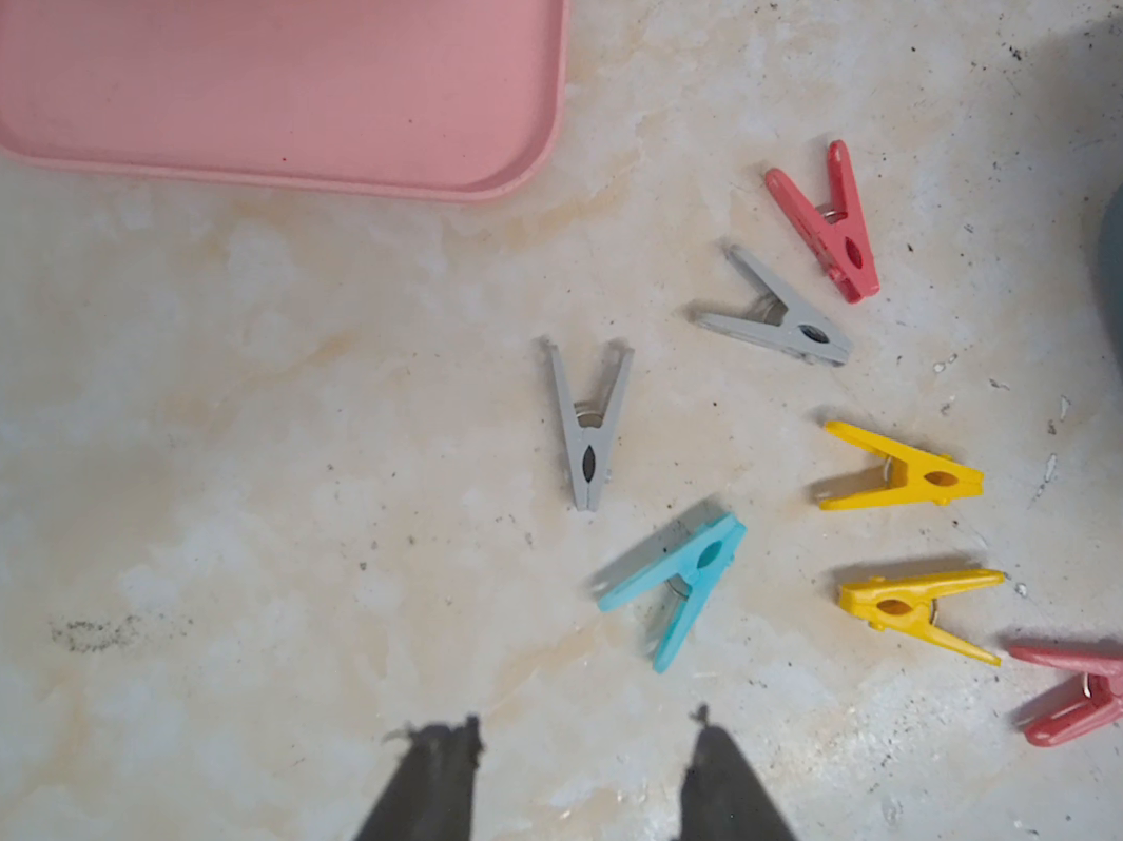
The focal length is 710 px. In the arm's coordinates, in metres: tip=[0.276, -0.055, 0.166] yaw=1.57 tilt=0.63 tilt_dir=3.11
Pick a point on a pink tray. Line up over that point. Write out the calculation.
Pink tray: at (328, 81)
Going straight down, the gripper lands at: (543, 568)
Offset right in the picture: about -0.081 m
Offset up in the picture: about 0.168 m
Picture right, in the arm's axes = (cos(yaw), sin(yaw)) = (cos(1.57), sin(1.57)) = (0.001, 1.000)
Picture up, in the arm's axes = (-sin(yaw), cos(yaw)) = (-1.000, 0.001)
Move = offset right * picture right + offset up * picture up = -0.081 * (0.001, 1.000) + 0.168 * (-1.000, 0.001) = (-0.168, -0.081) m
New position = tip + move = (0.276, -0.055) + (-0.168, -0.081) = (0.108, -0.136) m
Length of the move = sqrt((-0.168)^2 + (-0.081)^2) = 0.187 m
Lined up before the move (within 0.02 m)? 0.187 >= 0.02, so no
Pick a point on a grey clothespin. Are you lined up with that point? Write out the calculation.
Grey clothespin: at (806, 336)
Going straight down, the gripper lands at: (543, 568)
Offset right in the picture: about 0.095 m
Offset up in the picture: about 0.076 m
Picture right, in the arm's axes = (cos(yaw), sin(yaw)) = (cos(1.57), sin(1.57)) = (0.001, 1.000)
Picture up, in the arm's axes = (-sin(yaw), cos(yaw)) = (-1.000, 0.001)
Move = offset right * picture right + offset up * picture up = 0.095 * (0.001, 1.000) + 0.076 * (-1.000, 0.001) = (-0.076, 0.095) m
New position = tip + move = (0.276, -0.055) + (-0.076, 0.095) = (0.200, 0.040) m
Length of the move = sqrt((-0.076)^2 + 0.095^2) = 0.122 m
Lined up (within 0.02 m)? 0.122 >= 0.02, so no
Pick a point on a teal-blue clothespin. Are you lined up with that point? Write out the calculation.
Teal-blue clothespin: at (700, 560)
Going straight down, the gripper lands at: (543, 568)
Offset right in the picture: about 0.054 m
Offset up in the picture: about 0.003 m
Picture right, in the arm's axes = (cos(yaw), sin(yaw)) = (cos(1.57), sin(1.57)) = (0.001, 1.000)
Picture up, in the arm's axes = (-sin(yaw), cos(yaw)) = (-1.000, 0.001)
Move = offset right * picture right + offset up * picture up = 0.054 * (0.001, 1.000) + 0.003 * (-1.000, 0.001) = (-0.003, 0.054) m
New position = tip + move = (0.276, -0.055) + (-0.003, 0.054) = (0.273, -0.001) m
Length of the move = sqrt((-0.003)^2 + 0.054^2) = 0.054 m
Lined up (within 0.02 m)? 0.054 >= 0.02, so no
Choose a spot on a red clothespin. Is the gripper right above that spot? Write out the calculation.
Red clothespin: at (834, 231)
Going straight down, the gripper lands at: (543, 568)
Offset right in the picture: about 0.105 m
Offset up in the picture: about 0.111 m
Picture right, in the arm's axes = (cos(yaw), sin(yaw)) = (cos(1.57), sin(1.57)) = (0.001, 1.000)
Picture up, in the arm's axes = (-sin(yaw), cos(yaw)) = (-1.000, 0.001)
Move = offset right * picture right + offset up * picture up = 0.105 * (0.001, 1.000) + 0.111 * (-1.000, 0.001) = (-0.111, 0.105) m
New position = tip + move = (0.276, -0.055) + (-0.111, 0.105) = (0.165, 0.050) m
Length of the move = sqrt((-0.111)^2 + 0.105^2) = 0.153 m
Lined up (within 0.02 m)? 0.153 >= 0.02, so no
